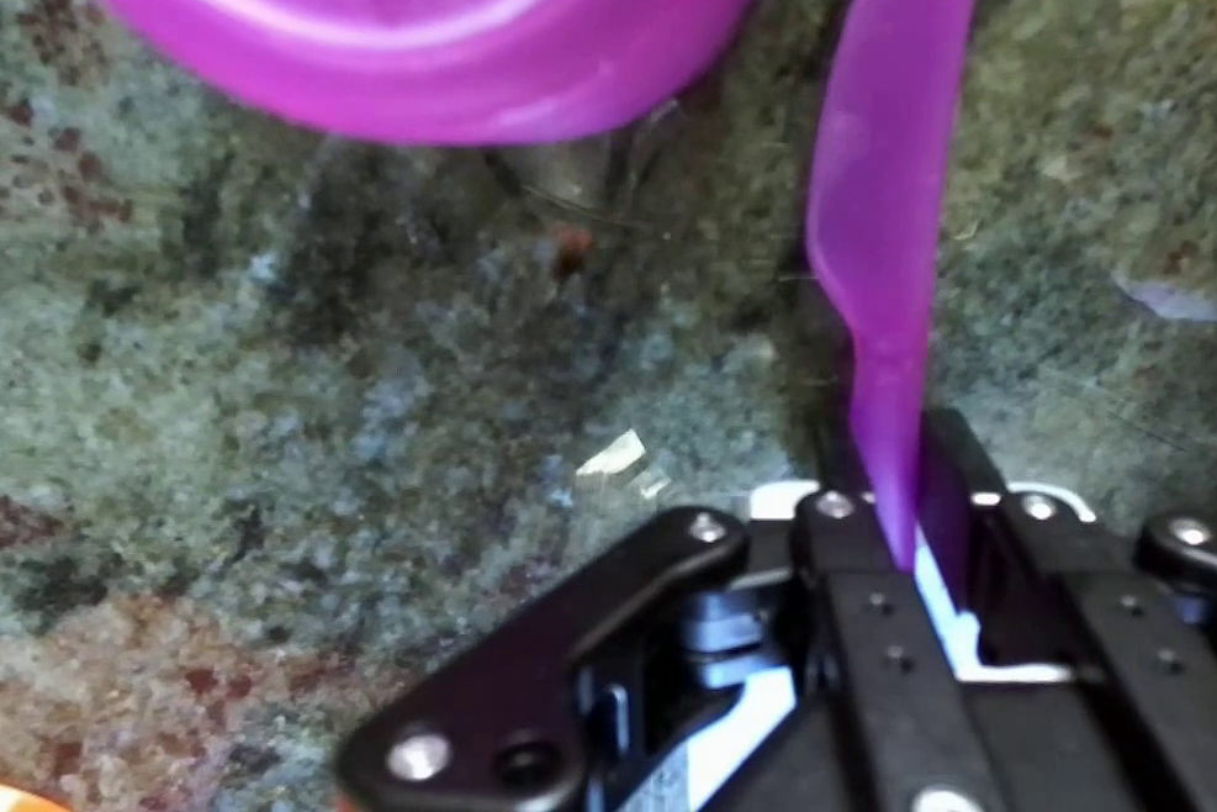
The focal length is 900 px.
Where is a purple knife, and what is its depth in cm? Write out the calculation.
Pixel: (888, 207)
Edges: (807, 227), (935, 243)
Span in pixels = √((935 − 807)² + (243 − 227)²) = 129 px
Real span ≈ 2.2 cm
Distance from the camera = focal length × real span / span in pixels = 900 × 2.2 / 129 = 15.3 cm
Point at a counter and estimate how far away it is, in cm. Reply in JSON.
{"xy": [353, 417], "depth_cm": 16.9}
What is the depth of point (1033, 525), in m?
0.123
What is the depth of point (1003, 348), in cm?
17.1
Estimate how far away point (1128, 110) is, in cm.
15.6
